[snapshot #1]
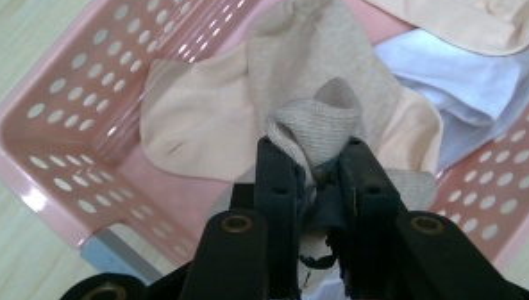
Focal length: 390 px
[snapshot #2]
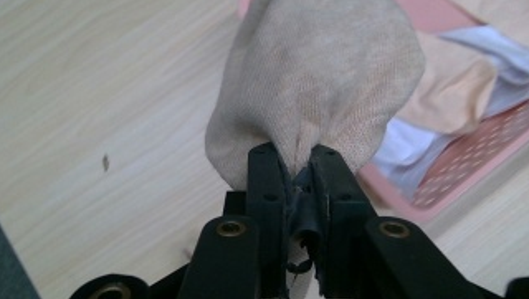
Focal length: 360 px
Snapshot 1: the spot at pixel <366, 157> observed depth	10 cm
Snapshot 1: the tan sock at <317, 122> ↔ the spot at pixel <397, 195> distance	3 cm
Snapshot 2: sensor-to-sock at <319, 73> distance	9 cm
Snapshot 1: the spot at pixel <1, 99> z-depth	25 cm
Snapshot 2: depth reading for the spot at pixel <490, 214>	32 cm
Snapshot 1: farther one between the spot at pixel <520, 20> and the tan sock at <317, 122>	The spot at pixel <520, 20>
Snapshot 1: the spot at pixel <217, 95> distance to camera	24 cm
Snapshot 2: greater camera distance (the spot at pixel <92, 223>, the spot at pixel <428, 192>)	The spot at pixel <92, 223>
